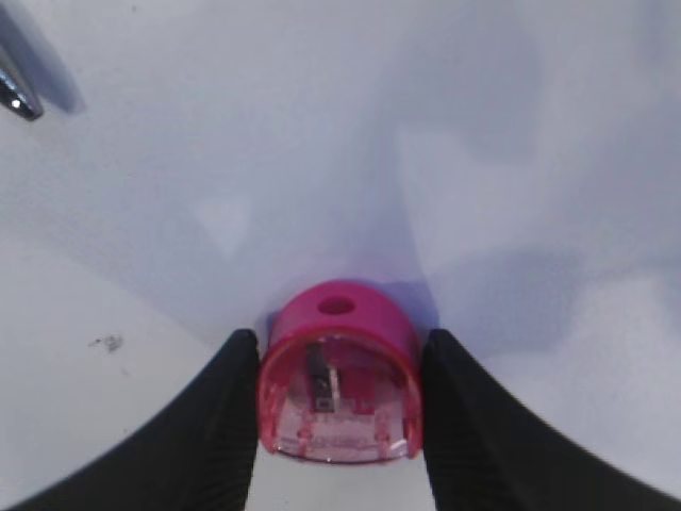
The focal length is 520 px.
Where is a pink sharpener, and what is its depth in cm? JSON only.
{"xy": [338, 388], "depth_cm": 10.9}
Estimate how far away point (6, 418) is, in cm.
14.6
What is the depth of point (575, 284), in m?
0.113
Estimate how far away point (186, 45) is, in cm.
10.0
